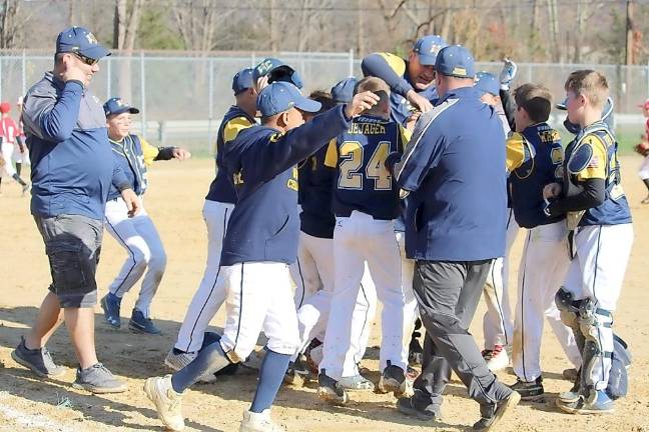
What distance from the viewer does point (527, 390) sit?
1405cm

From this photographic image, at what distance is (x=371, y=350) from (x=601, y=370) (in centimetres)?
413

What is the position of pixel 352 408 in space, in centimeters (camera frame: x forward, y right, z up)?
(1375, 18, -124)

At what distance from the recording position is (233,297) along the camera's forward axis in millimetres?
12031

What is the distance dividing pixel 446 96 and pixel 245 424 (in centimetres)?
227

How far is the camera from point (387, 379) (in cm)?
1370

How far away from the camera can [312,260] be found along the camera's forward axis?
15.5 m

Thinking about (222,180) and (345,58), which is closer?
(222,180)

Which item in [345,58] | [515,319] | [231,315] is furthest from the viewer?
[345,58]

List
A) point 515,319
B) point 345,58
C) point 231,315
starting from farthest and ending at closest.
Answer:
point 345,58, point 515,319, point 231,315

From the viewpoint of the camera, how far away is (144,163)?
18.3 metres

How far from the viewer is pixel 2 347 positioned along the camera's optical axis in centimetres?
1653

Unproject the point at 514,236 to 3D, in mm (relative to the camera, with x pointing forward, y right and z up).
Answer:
(16891, 1505, -163)

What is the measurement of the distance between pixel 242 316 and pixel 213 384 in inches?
118

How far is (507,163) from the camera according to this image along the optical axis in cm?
1366

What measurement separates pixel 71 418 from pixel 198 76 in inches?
1842

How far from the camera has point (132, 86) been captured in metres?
55.5

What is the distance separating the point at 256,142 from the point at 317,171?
125 inches

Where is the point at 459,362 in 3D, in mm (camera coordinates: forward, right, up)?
(12266, 776, -845)

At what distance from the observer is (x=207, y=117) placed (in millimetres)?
61437

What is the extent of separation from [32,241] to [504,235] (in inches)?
622

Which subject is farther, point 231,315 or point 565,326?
point 565,326

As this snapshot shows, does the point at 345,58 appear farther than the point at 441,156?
Yes
